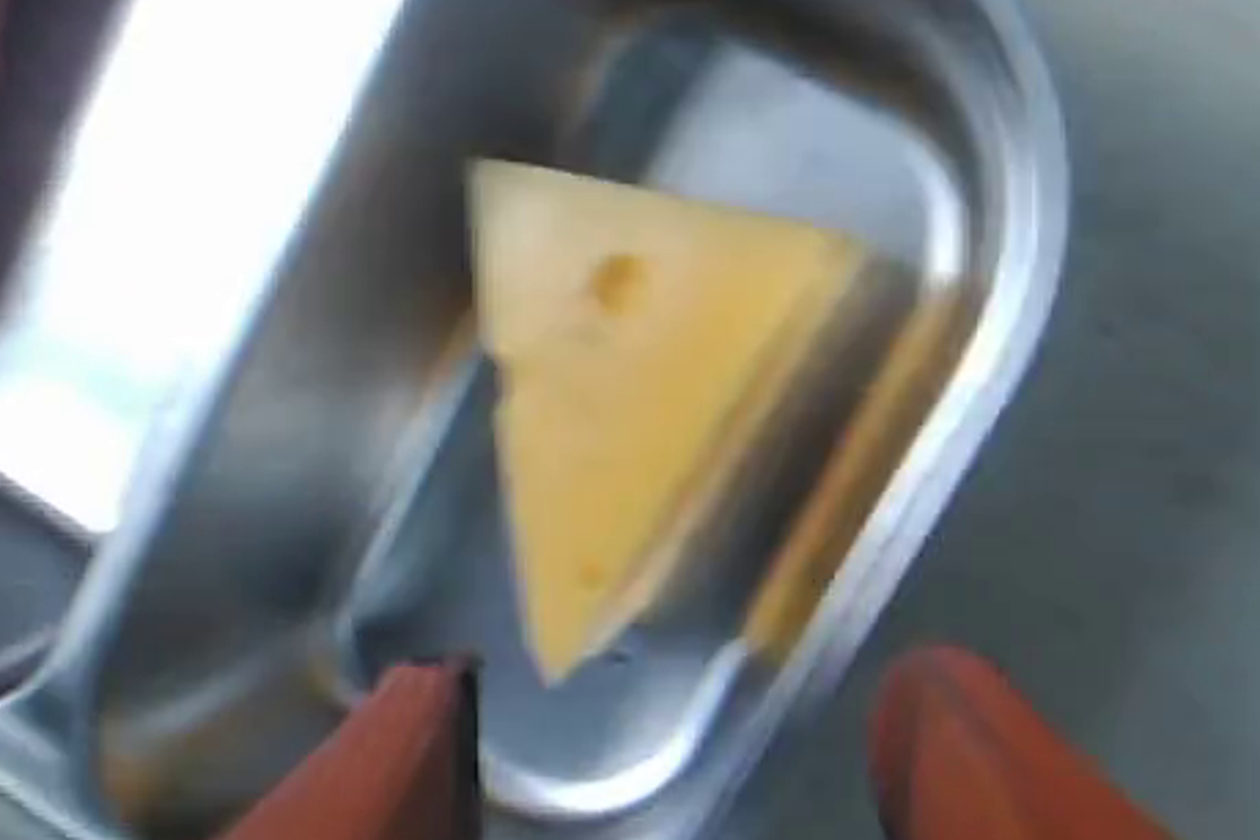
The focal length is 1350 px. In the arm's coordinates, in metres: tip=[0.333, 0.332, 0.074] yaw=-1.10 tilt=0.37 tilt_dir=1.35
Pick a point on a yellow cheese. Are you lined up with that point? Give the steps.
Yellow cheese: at (651, 322)
Where the gripper would land: (735, 693)
Error right in the picture ≈ -0.023 m
Error up in the picture ≈ 0.033 m
Picture right, in the arm's axes = (cos(yaw), sin(yaw)) = (cos(-1.10), sin(-1.10)) = (0.454, -0.891)
Picture up, in the arm's axes = (-sin(yaw), cos(yaw)) = (0.891, 0.454)
Move = error right × picture right + error up × picture up = -0.023 × (0.454, -0.891) + 0.033 × (0.891, 0.454) = (0.019, 0.035) m
Target = tip + move = (0.333, 0.332) + (0.019, 0.035) = (0.352, 0.367) m
Length of the move = √(0.019² + 0.035²) = 0.040 m
Lined up (within 0.02 m)? 0.040 ≥ 0.02, so no
